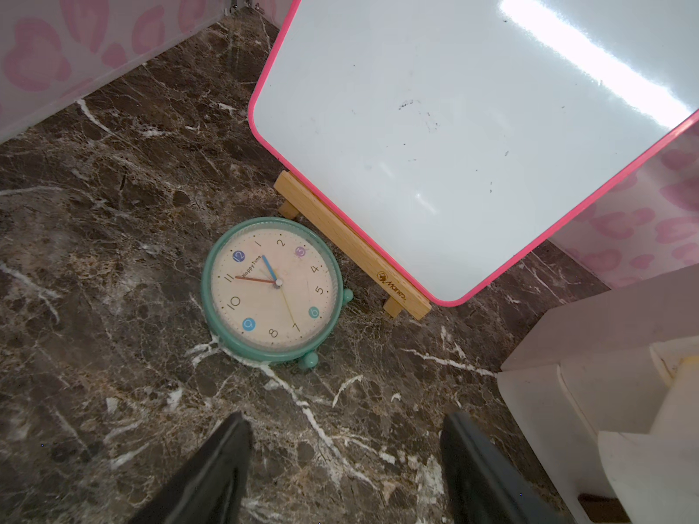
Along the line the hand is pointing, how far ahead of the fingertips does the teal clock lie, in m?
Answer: 0.158 meters
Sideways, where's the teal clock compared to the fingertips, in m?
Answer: left 0.065 meters
